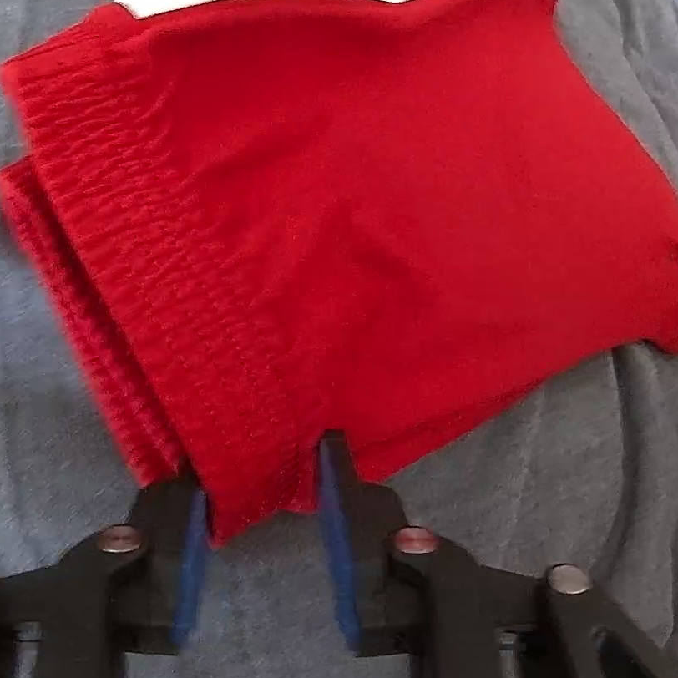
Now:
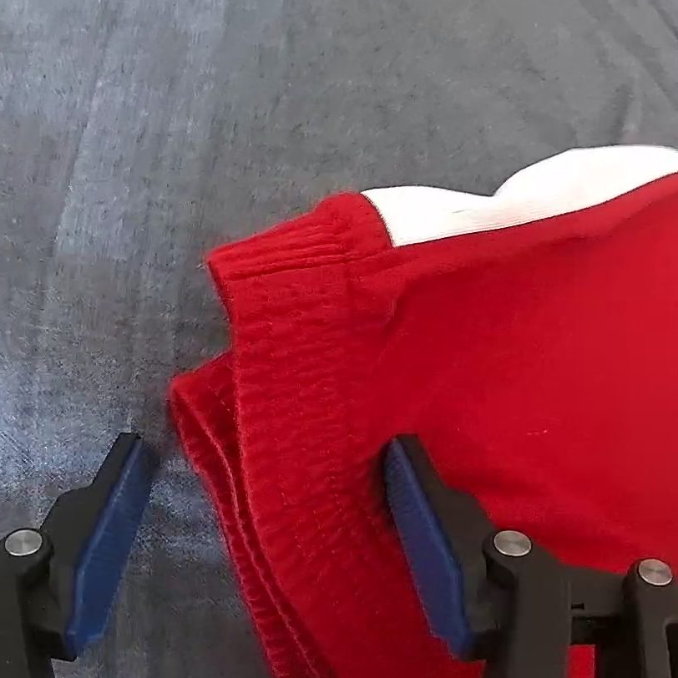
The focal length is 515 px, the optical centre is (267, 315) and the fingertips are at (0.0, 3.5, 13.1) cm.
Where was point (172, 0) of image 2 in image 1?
out of view
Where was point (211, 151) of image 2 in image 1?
[28, 23]
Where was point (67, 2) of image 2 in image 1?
out of view
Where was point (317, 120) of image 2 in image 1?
out of view
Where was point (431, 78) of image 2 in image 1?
out of view
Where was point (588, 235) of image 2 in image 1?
[390, 27]
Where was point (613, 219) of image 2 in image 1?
[419, 16]
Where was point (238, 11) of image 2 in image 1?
out of view
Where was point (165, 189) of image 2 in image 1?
out of view
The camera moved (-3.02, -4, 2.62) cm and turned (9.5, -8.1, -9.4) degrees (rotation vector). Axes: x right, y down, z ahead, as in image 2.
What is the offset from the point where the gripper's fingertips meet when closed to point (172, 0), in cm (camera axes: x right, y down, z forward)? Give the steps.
Same point in image 1: out of view, so can't triangulate
Depth ≈ 16.7 cm
Right of the camera ≈ -3.6 cm
Down from the camera ≈ -12.0 cm
Offset = (right, down, depth) - fingertips = (-3.6, -12.0, 16.7) - (0.0, 3.5, 13.1) = (-3.6, -15.5, 3.6) cm
Is that point where the fingertips would close? no
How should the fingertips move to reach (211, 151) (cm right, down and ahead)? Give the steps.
Same point in image 1: (28, 23)
Lens distortion: too large to triangulate
Depth ≈ 14.5 cm
Right of the camera ≈ -1.6 cm
Down from the camera ≈ -4.8 cm
Offset = (right, down, depth) - fingertips = (-1.6, -4.8, 14.5) - (0.0, 3.5, 13.1) = (-1.6, -8.3, 1.4) cm
Is that point where the fingertips would close? no
